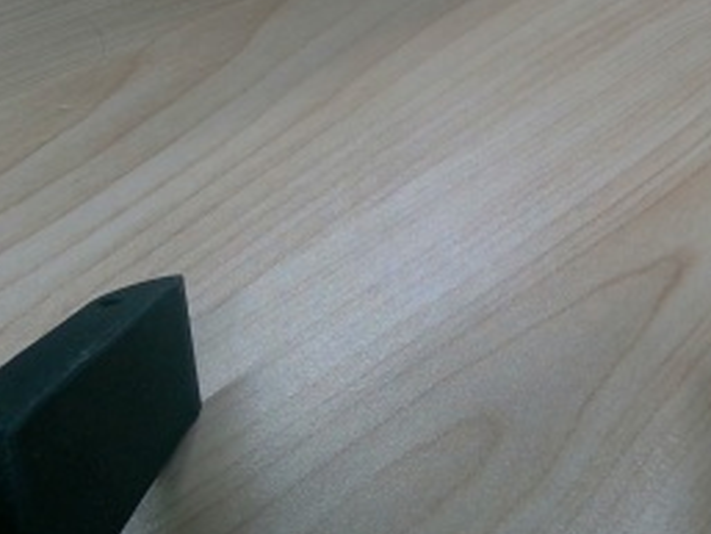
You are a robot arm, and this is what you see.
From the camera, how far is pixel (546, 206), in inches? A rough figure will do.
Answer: Seen from the camera, pixel (546, 206) lies at a depth of 4 in.
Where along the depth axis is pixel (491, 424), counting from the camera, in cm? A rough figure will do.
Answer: From the lens, pixel (491, 424) is about 8 cm away.
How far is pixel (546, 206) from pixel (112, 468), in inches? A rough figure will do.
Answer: The direct distance between pixel (546, 206) and pixel (112, 468) works out to 3 in.
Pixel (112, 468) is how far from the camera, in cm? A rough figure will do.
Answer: From where the picture was taken, pixel (112, 468) is about 6 cm away.
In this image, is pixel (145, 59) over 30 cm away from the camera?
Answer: No
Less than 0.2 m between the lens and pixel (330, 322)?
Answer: Yes
